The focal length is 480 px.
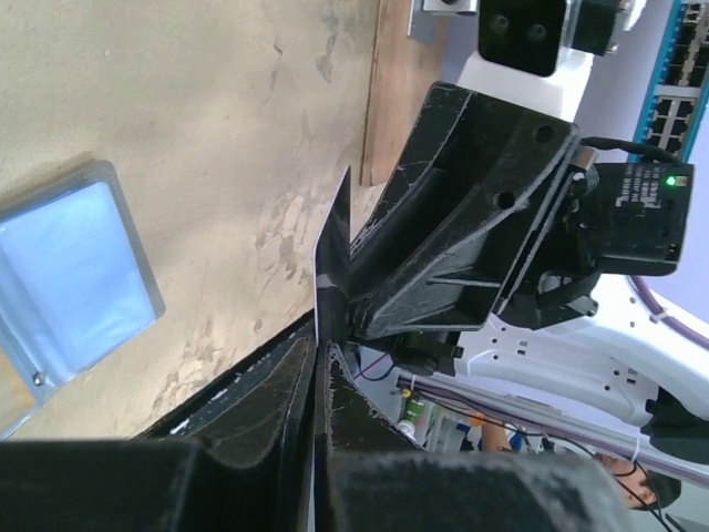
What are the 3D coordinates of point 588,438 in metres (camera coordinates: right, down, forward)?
(0.393, 0.290, 0.801)

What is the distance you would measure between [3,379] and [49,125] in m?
0.120

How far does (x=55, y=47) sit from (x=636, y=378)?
50.7 centimetres

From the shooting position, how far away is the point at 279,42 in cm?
36.2

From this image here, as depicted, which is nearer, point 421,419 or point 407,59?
point 407,59

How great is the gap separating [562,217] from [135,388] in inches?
11.47

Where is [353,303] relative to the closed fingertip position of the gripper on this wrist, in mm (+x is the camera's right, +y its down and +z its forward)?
(11, -11, 34)

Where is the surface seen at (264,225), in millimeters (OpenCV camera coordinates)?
(-77, -34, 404)

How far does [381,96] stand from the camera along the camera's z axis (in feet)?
1.788

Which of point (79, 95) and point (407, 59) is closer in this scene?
point (79, 95)

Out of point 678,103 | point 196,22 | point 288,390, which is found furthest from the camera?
point 678,103

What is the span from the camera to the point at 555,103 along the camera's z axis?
21.5 centimetres

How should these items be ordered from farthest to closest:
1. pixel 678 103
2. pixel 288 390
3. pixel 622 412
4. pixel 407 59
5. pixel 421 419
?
pixel 421 419 > pixel 407 59 > pixel 622 412 > pixel 678 103 > pixel 288 390

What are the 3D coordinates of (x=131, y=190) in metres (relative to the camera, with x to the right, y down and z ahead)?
(-0.128, -0.043, 0.269)

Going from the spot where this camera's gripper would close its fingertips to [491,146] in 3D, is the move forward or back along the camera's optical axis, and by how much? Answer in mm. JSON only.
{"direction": "forward", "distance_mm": 60}

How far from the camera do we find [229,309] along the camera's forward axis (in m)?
0.386

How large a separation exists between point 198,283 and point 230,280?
3.7 centimetres

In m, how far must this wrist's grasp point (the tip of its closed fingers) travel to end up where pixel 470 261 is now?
0.097

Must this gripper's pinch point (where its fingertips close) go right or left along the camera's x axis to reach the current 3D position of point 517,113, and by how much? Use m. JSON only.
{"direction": "right", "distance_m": 0.082}

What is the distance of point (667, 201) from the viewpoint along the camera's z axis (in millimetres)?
257

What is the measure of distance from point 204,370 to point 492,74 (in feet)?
0.961

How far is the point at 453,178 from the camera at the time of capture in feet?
0.698

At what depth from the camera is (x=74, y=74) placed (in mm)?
223

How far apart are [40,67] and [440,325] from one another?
0.699ft

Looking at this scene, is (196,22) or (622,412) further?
(622,412)

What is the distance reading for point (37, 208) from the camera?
0.680ft

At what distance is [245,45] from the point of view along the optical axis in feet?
1.075
